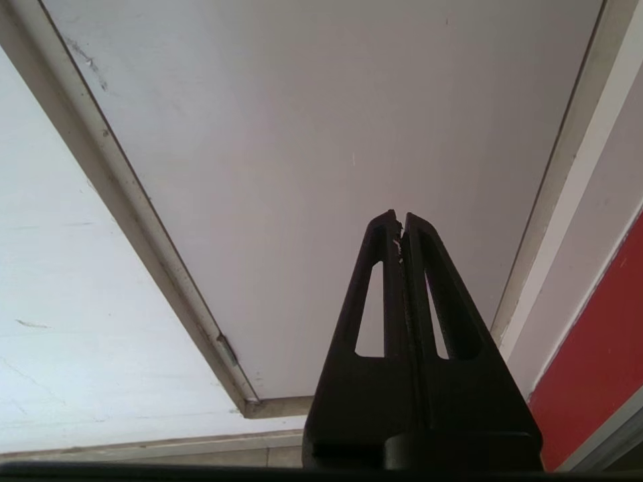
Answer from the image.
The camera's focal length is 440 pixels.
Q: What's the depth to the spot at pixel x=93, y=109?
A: Approximately 48.5 cm.
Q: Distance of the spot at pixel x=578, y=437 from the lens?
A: Roughly 74.1 cm.
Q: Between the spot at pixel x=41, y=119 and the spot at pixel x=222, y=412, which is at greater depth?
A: The spot at pixel x=222, y=412 is the farther one.
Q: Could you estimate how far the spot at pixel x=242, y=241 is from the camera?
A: It's roughly 63.0 cm from the lens.
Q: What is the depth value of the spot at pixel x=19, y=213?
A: Somewhere near 55.4 cm.
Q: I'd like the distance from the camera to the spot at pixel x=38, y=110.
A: Looks like 45.2 cm.
